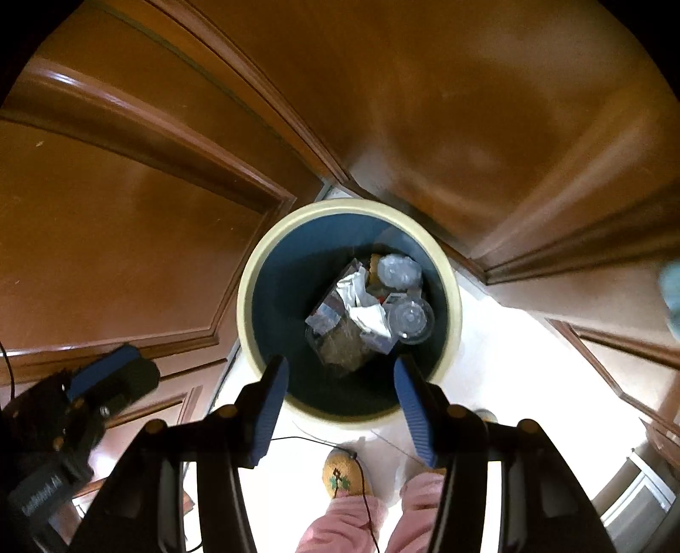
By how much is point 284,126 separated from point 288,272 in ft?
0.63

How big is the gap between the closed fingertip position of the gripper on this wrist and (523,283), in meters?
0.17

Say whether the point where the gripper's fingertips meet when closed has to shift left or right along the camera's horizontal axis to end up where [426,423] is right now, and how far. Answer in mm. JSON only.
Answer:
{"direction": "right", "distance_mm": 29}

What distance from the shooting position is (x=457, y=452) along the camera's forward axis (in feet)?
0.20

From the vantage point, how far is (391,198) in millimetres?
284

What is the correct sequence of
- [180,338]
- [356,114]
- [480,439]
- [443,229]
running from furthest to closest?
1. [180,338]
2. [443,229]
3. [356,114]
4. [480,439]

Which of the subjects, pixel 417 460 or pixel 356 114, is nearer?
pixel 356 114

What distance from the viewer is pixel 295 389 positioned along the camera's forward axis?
0.30 m

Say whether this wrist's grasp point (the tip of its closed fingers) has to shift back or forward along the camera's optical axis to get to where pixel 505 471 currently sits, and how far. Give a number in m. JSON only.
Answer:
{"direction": "back", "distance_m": 0.071}

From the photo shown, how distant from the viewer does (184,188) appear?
230 mm

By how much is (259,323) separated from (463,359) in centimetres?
36.0

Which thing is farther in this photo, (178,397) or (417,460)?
(417,460)

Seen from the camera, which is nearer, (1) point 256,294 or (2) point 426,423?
(2) point 426,423

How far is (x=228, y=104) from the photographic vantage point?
0.651ft

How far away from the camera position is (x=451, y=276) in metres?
0.23

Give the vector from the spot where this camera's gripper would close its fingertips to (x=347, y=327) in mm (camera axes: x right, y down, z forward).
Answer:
(9, 17, 256)

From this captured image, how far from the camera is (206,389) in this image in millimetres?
503

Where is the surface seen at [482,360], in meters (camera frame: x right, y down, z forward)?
(0.262, 0.129, 0.420)

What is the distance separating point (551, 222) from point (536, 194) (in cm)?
2.0

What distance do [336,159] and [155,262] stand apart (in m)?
0.25

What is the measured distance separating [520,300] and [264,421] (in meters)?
0.28

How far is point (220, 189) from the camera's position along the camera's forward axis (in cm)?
27.6

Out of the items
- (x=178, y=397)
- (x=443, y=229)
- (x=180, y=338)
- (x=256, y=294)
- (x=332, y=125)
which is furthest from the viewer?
(x=178, y=397)

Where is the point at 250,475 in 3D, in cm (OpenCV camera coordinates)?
(-26.6, 53.9, 58.9)

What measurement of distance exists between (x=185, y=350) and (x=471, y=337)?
499mm

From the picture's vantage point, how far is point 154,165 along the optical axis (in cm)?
18.0

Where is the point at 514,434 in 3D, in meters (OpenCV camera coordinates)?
(0.061, 0.051, 0.066)
